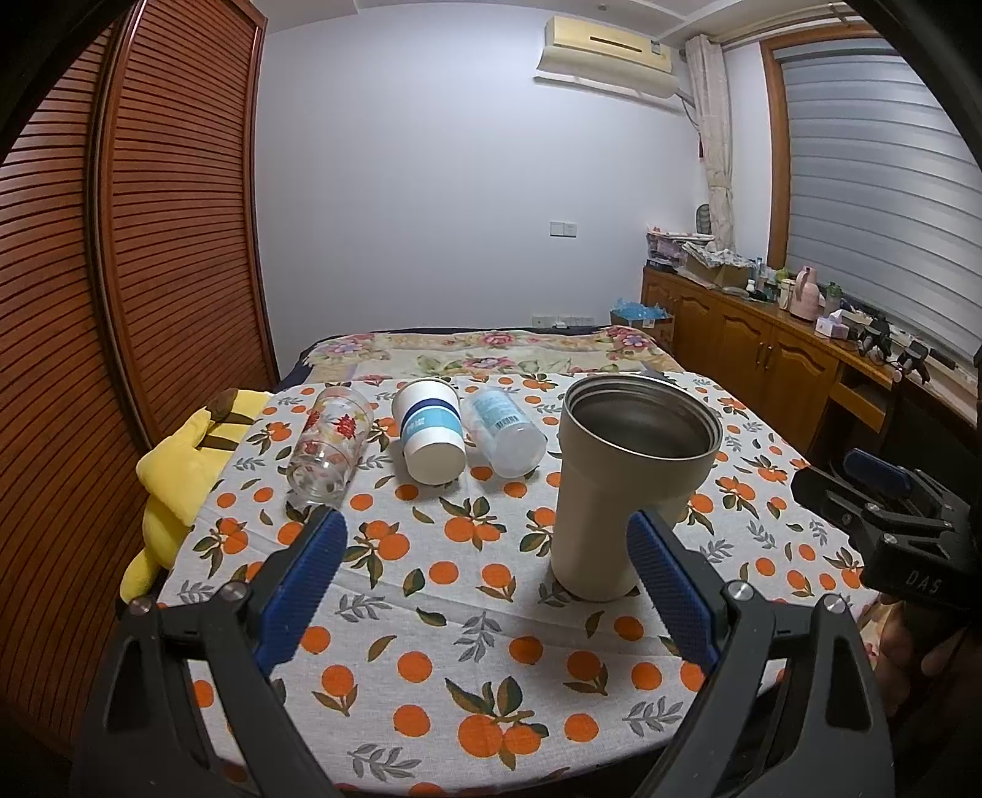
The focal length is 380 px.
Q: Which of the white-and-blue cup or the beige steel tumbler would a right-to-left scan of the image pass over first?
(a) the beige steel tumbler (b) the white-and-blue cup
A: a
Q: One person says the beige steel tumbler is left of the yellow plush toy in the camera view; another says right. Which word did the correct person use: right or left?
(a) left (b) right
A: b
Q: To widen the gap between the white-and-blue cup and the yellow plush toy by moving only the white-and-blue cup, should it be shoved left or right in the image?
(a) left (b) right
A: b
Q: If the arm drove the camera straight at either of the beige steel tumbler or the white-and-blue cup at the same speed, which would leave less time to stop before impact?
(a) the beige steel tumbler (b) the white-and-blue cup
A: a
